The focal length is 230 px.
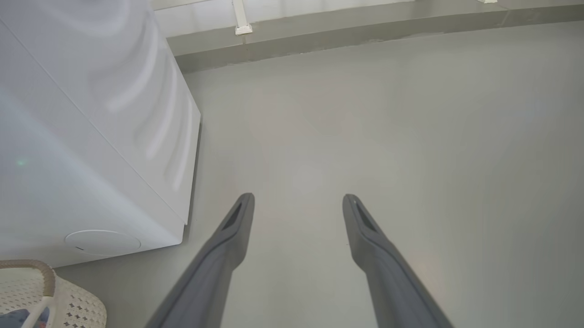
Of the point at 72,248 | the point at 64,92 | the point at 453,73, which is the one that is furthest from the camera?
the point at 453,73

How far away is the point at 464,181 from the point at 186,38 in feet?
3.399

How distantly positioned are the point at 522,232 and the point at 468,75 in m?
0.511

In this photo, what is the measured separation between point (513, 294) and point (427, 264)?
0.412 feet

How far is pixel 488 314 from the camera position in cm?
30.4

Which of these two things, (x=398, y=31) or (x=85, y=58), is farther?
(x=398, y=31)

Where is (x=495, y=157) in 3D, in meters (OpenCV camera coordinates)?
(0.445, -0.016, 0.477)

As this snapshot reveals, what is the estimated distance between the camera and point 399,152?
0.507 m

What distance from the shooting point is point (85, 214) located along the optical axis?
28.6 centimetres

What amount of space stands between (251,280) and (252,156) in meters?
0.274

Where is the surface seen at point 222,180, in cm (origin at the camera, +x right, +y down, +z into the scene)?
(-15.4, 3.6, 50.7)

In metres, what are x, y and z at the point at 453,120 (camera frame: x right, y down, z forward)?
(0.408, -0.110, 0.555)

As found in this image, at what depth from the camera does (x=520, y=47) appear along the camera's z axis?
0.751 m

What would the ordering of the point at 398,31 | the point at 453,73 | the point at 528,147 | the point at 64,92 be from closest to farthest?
the point at 64,92 < the point at 528,147 < the point at 453,73 < the point at 398,31

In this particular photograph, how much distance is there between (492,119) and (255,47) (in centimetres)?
75.6

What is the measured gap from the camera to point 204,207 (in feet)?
1.533

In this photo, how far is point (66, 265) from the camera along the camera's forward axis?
410 millimetres

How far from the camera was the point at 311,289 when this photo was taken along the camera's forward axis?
350 millimetres

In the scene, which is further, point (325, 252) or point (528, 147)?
point (528, 147)

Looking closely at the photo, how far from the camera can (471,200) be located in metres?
0.418

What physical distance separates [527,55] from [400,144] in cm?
67.1

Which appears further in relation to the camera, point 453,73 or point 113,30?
point 453,73

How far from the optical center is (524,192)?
0.421 meters
